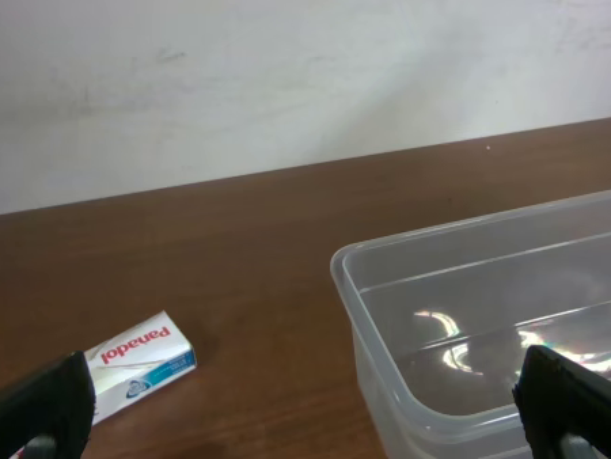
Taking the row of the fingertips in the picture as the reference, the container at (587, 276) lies above it.
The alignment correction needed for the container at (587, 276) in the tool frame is 20.4 cm right and 11.0 cm down.
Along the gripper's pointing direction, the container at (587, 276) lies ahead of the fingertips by 19.9 cm.
